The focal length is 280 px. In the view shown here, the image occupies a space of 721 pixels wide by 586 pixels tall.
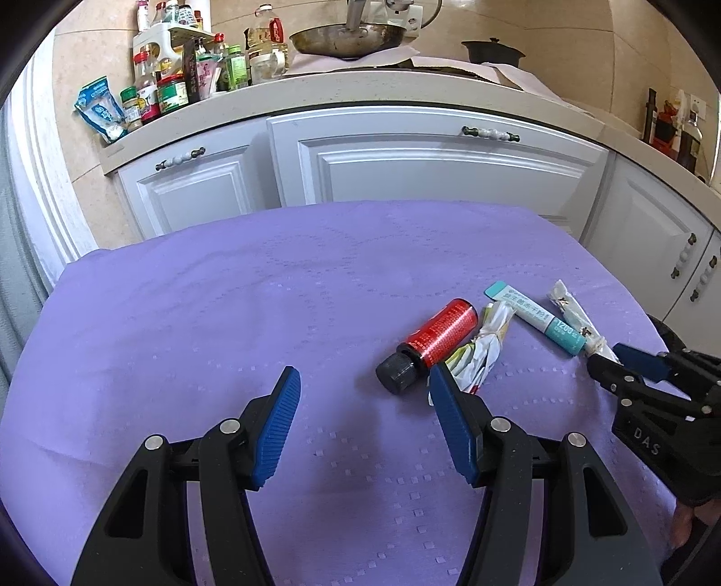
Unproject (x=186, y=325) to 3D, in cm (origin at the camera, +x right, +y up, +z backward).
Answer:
(-14.0, -1.8, -18.5)

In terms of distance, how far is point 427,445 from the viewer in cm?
12.5

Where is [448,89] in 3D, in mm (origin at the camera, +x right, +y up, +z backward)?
(150, 383, -369)

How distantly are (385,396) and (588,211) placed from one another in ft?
2.525

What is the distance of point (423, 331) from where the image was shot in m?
0.154

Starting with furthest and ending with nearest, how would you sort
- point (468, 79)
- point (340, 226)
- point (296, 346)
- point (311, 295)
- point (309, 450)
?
point (468, 79)
point (340, 226)
point (311, 295)
point (296, 346)
point (309, 450)

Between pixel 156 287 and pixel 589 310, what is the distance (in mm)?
406

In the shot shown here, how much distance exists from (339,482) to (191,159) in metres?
0.575

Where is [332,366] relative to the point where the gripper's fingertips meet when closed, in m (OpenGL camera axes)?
(-0.019, -0.003, -0.031)

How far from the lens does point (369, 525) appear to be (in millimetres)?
96

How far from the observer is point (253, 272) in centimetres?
22.7

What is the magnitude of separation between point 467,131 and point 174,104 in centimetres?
57.8

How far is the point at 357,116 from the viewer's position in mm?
375

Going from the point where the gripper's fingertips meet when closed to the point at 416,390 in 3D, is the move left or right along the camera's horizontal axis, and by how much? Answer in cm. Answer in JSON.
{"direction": "right", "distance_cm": 3.0}

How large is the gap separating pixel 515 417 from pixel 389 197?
0.445 meters

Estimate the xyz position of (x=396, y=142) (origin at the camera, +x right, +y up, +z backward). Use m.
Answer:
(0.056, 0.277, -0.417)

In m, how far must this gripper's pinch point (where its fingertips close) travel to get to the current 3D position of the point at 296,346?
0.060

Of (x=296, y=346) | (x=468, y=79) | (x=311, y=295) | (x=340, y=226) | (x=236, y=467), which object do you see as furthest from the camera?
(x=468, y=79)

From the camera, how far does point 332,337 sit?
0.578 ft

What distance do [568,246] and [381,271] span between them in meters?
0.230

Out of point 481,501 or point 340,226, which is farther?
point 340,226

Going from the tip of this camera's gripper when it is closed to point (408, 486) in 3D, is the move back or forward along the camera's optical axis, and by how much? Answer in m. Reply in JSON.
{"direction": "back", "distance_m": 0.020}

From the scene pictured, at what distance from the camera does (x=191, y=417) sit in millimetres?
133

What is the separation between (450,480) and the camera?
11.0 cm

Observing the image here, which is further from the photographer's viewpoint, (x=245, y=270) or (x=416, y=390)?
(x=245, y=270)

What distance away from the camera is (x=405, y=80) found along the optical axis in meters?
0.358

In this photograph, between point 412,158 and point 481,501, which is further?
point 412,158
